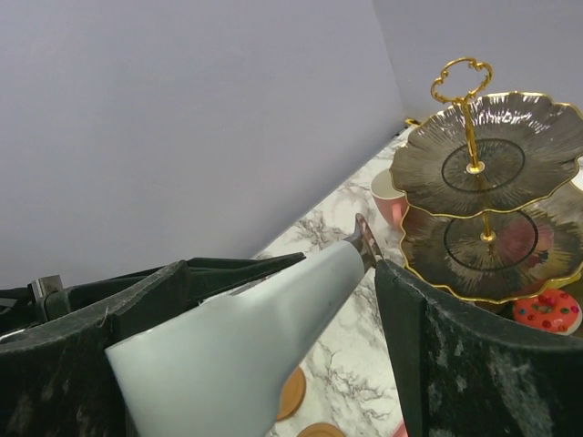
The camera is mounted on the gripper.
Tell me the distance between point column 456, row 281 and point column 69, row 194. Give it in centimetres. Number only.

59.9

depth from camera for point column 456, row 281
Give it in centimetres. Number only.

39.5

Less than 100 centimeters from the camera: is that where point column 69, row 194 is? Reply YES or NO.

YES.

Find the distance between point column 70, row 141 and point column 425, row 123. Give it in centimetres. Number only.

52.8

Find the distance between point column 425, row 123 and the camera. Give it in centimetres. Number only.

41.0

